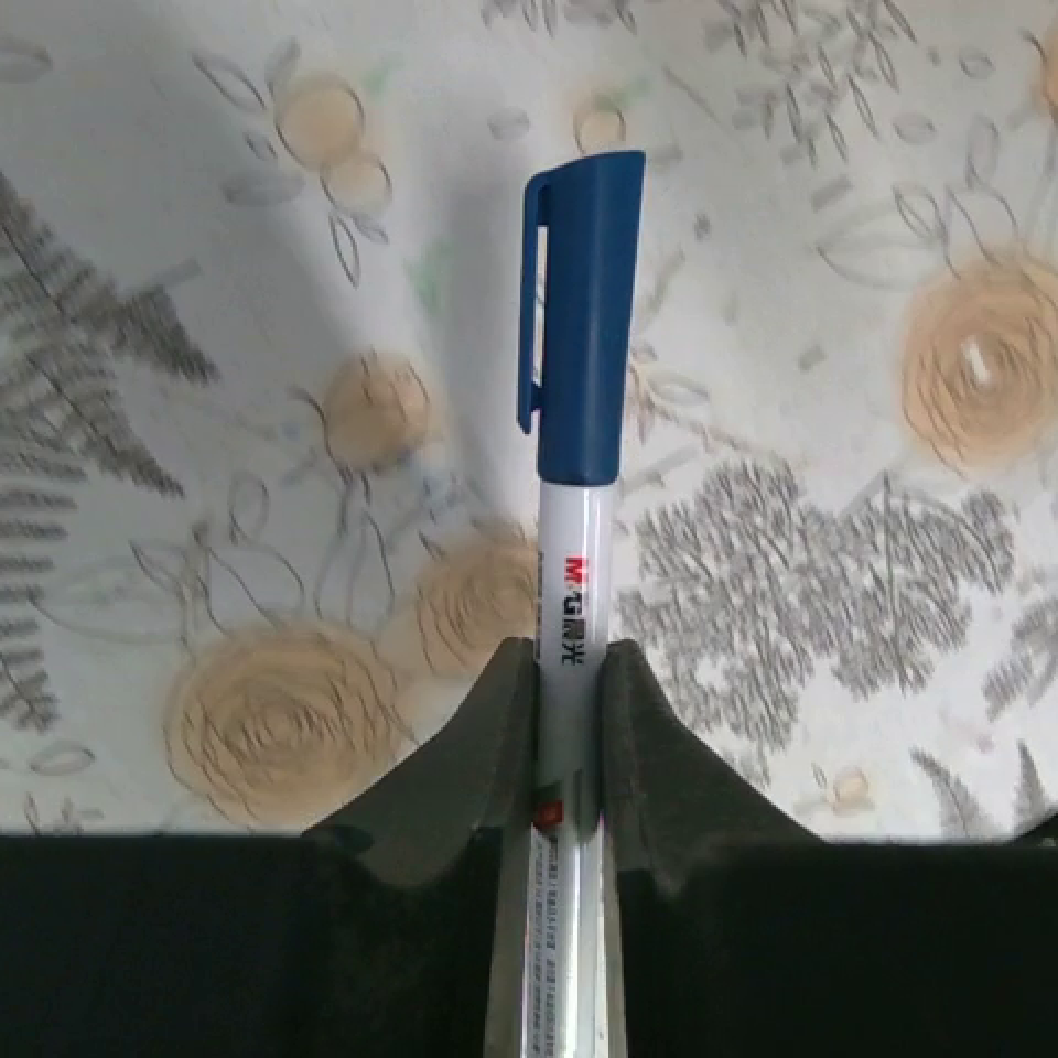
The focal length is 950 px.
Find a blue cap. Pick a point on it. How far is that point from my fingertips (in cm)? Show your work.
Where the fingertips would meet: pixel (569, 662), depth ≈ 14.9 cm
Blue cap: pixel (578, 197), depth ≈ 11.1 cm
Forward = object depth − fingertip depth = 11.1 − 14.9 = -3.8 cm
Right of the fingertips ≈ 0.2 cm
Down from the fingertips ≈ -6.0 cm
Total distance = √(forward² + right² + down²) = √((-3.8)² + 0.2² + (-6.0)²) = 7.1 cm
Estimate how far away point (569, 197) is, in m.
0.112
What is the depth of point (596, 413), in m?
0.119
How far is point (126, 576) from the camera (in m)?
0.151
